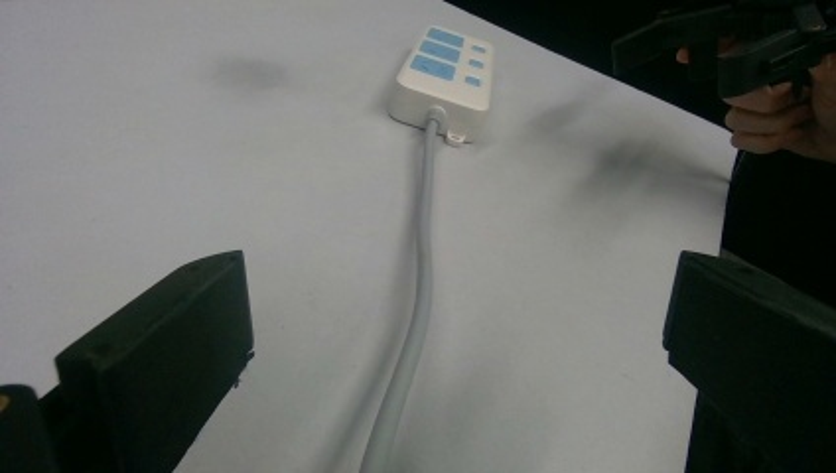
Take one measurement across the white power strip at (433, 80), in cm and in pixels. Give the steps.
Physical span ≈ 7.0 cm
Edges: (401, 70), (489, 100)
Apparent span = sqrt((489 - 401)^2 + (100 - 70)^2) = 93 px
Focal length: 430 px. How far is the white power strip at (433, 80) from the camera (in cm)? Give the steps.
Distance = focal length * physical span / apparent span = 430 * 7.0 / 93 = 32.4 cm
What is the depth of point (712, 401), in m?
0.071
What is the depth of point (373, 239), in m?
0.225
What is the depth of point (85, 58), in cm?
28.1
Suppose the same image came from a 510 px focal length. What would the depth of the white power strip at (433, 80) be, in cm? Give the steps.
Distance = focal length * physical span / apparent span = 510 * 7.0 / 93 = 38.4 cm
